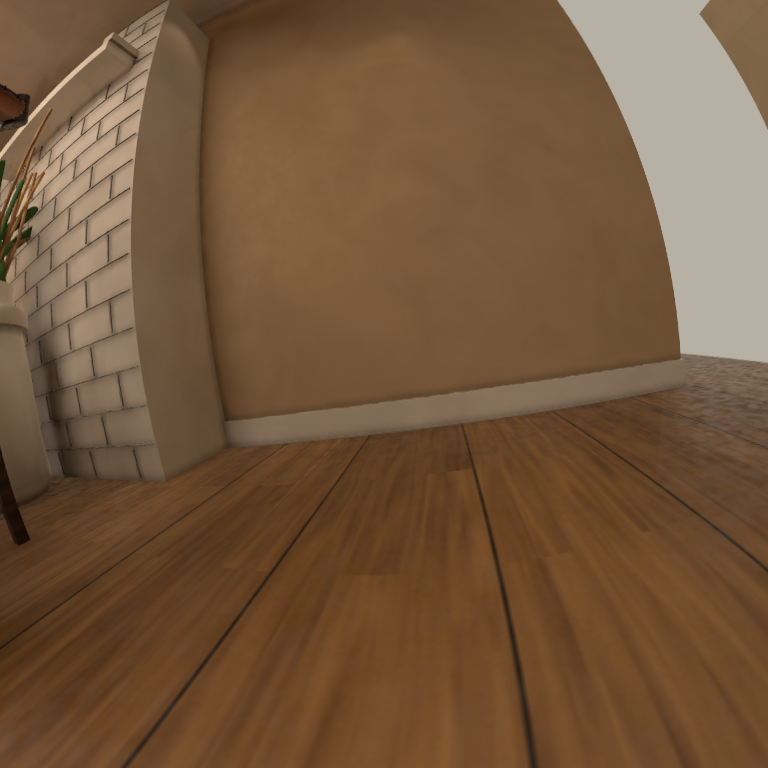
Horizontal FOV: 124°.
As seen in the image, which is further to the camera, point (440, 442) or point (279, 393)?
point (279, 393)

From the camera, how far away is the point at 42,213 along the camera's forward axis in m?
1.147

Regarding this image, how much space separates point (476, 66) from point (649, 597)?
6.804ft

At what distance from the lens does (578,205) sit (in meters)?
1.260

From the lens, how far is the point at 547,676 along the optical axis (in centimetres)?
25.6

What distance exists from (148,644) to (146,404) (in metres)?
1.007

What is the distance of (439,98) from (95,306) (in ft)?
5.905

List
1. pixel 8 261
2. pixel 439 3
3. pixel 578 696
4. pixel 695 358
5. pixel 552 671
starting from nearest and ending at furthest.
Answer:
pixel 578 696 → pixel 552 671 → pixel 8 261 → pixel 439 3 → pixel 695 358

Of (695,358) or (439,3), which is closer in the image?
(439,3)

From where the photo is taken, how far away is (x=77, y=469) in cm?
126.6

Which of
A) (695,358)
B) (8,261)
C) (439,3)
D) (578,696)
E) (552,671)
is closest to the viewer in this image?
(578,696)

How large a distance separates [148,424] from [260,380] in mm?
571

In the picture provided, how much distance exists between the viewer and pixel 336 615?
428 mm

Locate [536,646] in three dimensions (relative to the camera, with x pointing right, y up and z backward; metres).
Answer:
(0.177, -0.305, -0.305)

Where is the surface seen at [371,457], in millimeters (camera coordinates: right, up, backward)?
(-42, -248, -1178)

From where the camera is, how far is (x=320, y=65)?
1324 mm

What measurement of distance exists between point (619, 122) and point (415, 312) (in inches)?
58.54

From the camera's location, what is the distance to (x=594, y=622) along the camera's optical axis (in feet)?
1.015

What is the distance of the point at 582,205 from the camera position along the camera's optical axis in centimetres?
125.6

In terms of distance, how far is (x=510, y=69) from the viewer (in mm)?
1193

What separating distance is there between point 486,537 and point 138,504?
1054mm

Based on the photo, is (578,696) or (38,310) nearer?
(578,696)

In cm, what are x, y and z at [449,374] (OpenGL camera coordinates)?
(27.0, 3.9, -144.4)
